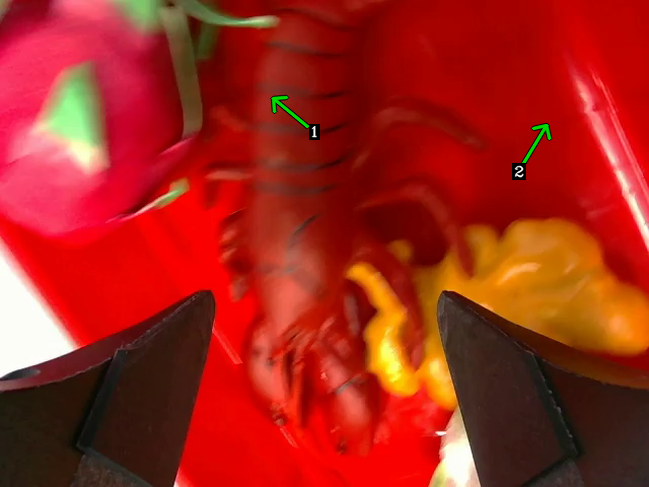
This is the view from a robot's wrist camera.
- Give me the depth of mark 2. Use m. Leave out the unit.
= 0.164
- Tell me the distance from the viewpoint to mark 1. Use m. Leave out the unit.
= 0.154
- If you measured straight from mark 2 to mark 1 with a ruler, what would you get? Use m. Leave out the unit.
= 0.113
